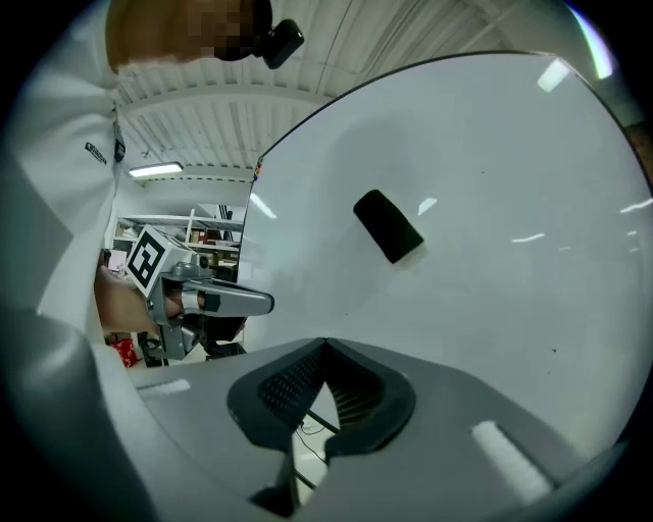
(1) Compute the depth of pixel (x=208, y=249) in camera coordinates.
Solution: 214.9 cm
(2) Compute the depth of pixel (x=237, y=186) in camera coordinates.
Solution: 341.3 cm
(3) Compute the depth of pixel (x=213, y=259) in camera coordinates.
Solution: 212.0 cm
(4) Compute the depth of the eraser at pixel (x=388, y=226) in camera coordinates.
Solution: 21.8 cm
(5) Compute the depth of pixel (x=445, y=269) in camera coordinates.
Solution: 17.5 cm
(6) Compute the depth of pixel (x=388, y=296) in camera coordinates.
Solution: 21.9 cm
